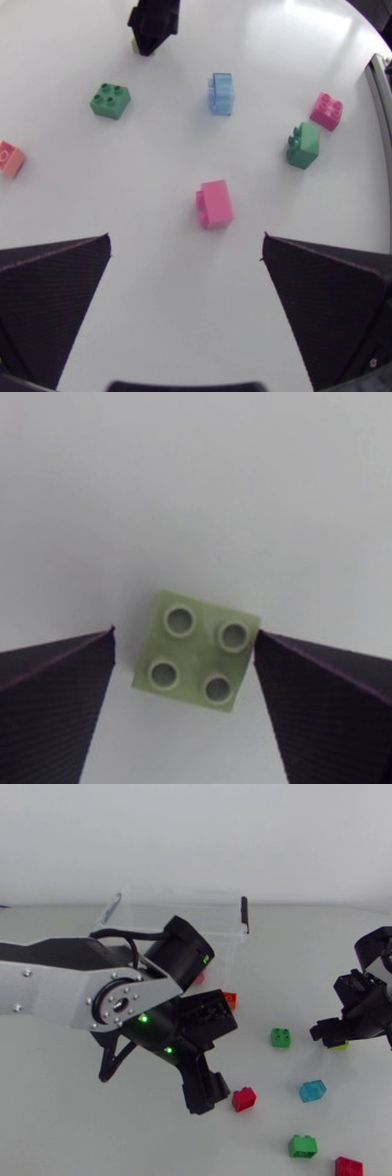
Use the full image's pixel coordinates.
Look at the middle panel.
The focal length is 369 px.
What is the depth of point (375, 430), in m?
0.14
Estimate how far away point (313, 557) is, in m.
0.13
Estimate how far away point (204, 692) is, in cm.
9.9
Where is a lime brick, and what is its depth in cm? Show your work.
Position in the image: (200, 647)
Endpoints: (146, 637), (246, 666)
Span in pixels = √((246 − 146)² + (666 − 637)²) = 104 px
Physical span ≈ 3.0 cm
Depth = focal length × physical span ÷ span in pixels = 369 × 3.0 ÷ 104 = 10.6 cm
